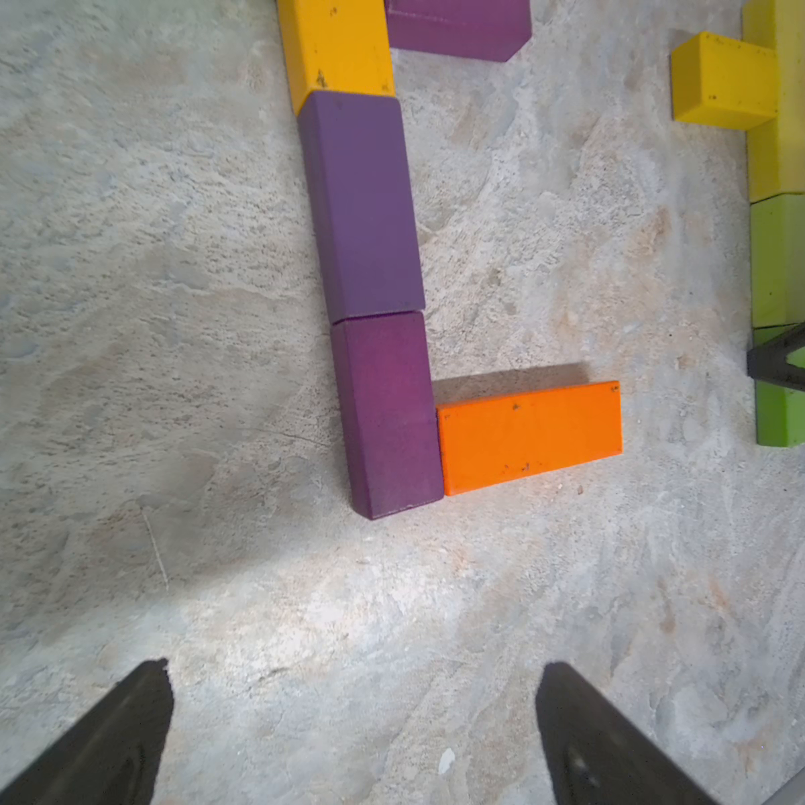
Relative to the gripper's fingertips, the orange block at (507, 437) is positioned 5.2 centimetres right, 1.2 centimetres up and 7.6 centimetres forward.
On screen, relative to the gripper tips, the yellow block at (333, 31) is higher.
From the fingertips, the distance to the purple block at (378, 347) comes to 8.3 centimetres.
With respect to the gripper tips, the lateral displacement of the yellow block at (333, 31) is 0.7 centimetres left.
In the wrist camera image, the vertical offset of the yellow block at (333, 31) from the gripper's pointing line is 12.3 centimetres up.
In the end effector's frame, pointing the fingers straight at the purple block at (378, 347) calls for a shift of 0.6 centimetres right and 4.5 centimetres up.
